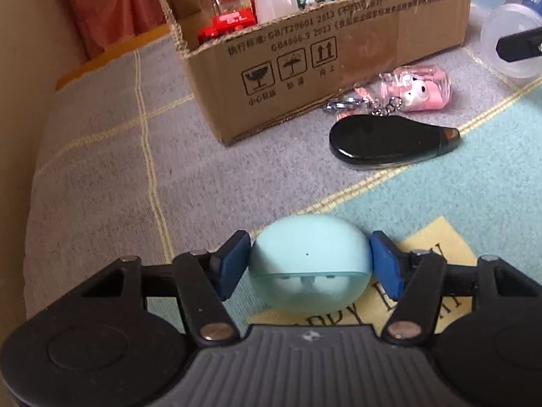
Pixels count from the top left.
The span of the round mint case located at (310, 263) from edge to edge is 5 cm.
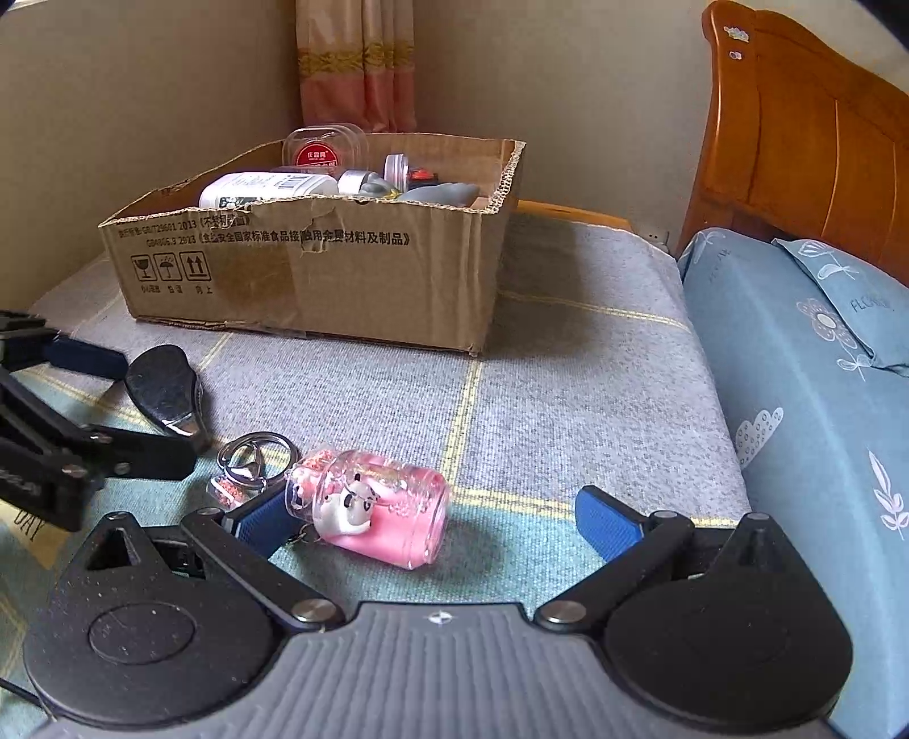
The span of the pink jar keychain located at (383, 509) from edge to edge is 3 cm.
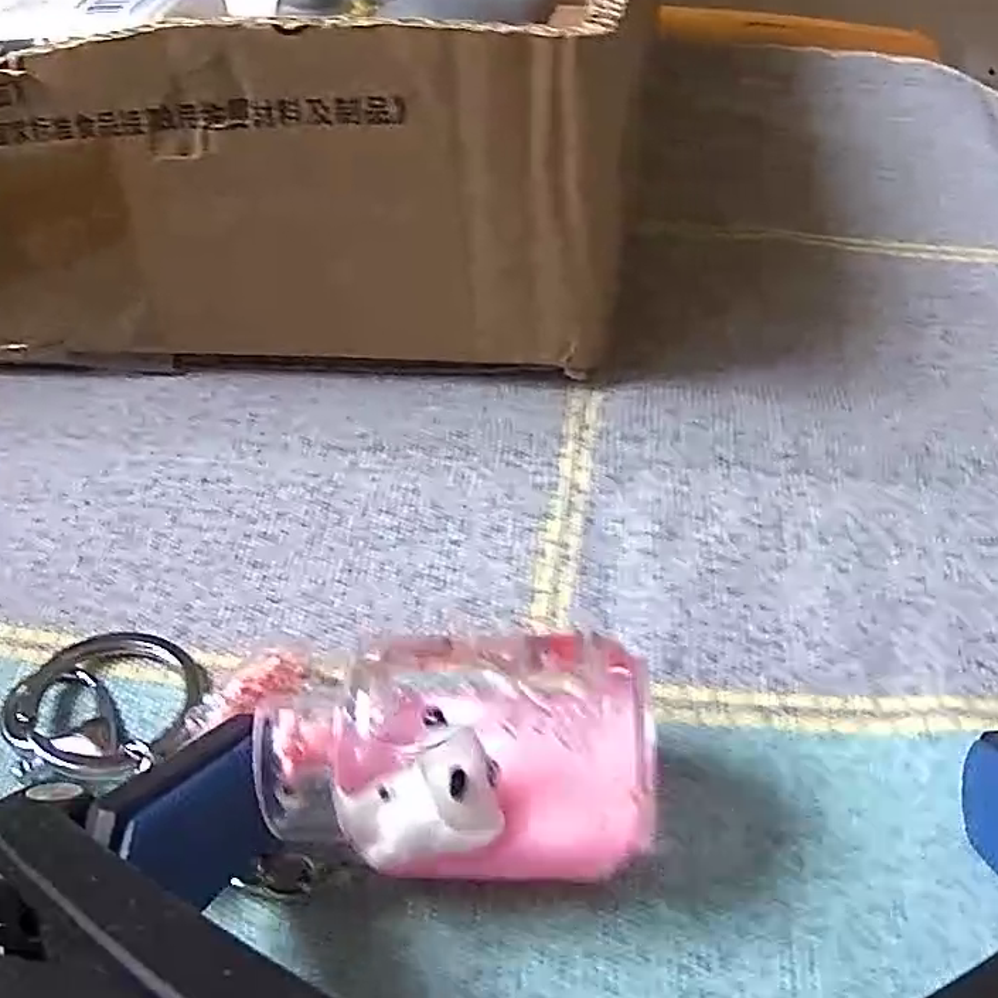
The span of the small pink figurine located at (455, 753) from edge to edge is 3 cm.
